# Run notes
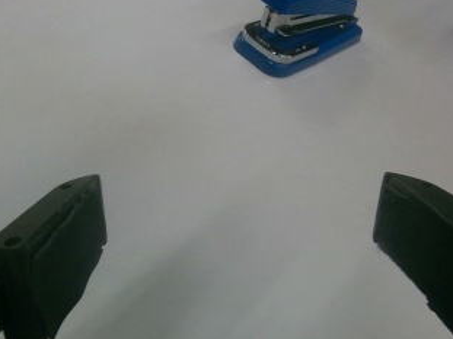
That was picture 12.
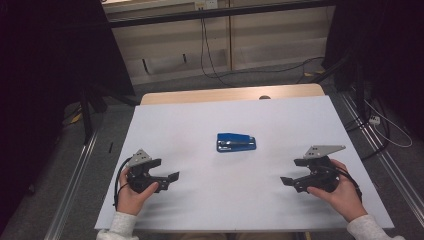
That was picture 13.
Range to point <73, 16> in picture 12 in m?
0.254
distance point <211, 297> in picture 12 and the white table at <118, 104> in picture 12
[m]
0.135
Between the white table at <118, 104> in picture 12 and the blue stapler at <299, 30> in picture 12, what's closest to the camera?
white table
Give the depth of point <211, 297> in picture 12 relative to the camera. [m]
0.143
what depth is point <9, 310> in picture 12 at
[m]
0.060
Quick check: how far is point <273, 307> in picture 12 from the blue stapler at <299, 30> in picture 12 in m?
0.212
